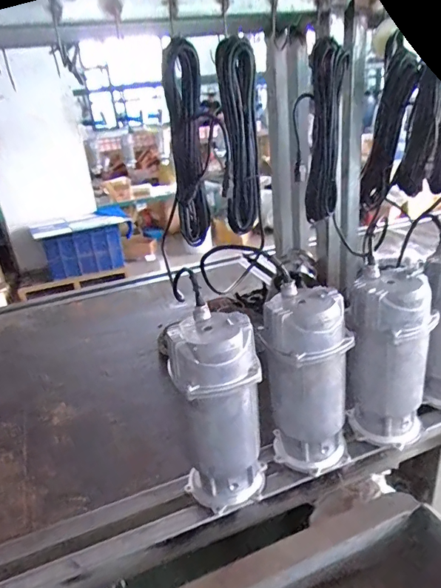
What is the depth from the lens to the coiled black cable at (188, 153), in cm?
82.1
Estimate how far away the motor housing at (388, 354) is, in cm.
76.4
